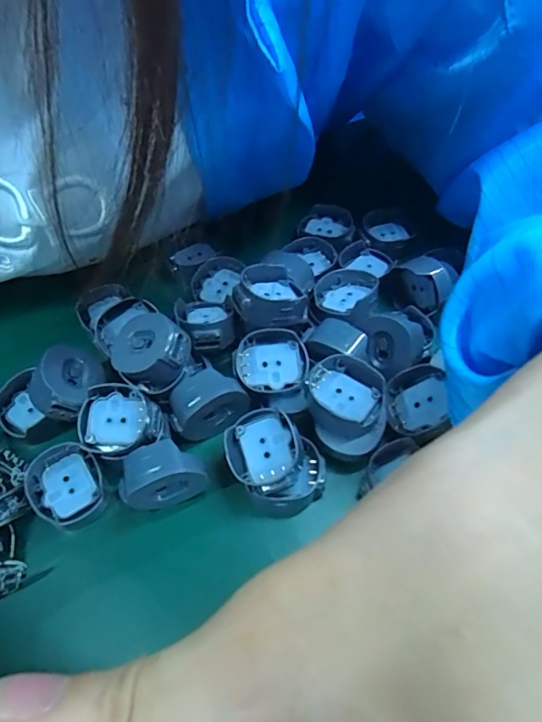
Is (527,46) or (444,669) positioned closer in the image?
(444,669)

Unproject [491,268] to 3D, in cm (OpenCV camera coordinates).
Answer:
(5.2, -2.2, 11.3)

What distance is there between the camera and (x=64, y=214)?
0.177 meters

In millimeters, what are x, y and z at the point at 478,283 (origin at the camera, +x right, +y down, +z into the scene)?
(51, -19, 116)

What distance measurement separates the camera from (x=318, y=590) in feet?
0.241

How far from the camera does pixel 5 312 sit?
0.742 feet

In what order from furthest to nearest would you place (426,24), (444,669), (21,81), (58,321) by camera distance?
(58,321), (426,24), (21,81), (444,669)

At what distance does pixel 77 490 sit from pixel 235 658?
115mm

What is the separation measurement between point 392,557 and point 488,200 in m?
0.159

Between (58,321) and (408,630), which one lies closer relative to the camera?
(408,630)

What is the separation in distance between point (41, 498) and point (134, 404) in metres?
0.046

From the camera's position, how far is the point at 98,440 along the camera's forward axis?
0.173 meters

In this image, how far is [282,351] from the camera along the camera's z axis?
0.611 feet

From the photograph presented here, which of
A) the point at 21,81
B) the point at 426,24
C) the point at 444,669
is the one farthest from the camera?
the point at 426,24

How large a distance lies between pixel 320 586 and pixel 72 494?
0.125 metres

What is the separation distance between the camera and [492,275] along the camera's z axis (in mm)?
114

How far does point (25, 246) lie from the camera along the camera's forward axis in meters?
0.189

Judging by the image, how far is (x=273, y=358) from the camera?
186mm

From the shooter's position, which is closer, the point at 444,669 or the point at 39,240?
the point at 444,669

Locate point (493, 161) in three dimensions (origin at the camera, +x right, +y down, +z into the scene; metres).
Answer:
(0.085, -0.076, 0.181)

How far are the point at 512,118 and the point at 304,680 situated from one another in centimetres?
19.7

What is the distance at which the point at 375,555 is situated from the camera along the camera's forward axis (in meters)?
0.073

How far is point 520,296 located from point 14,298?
8.53 inches
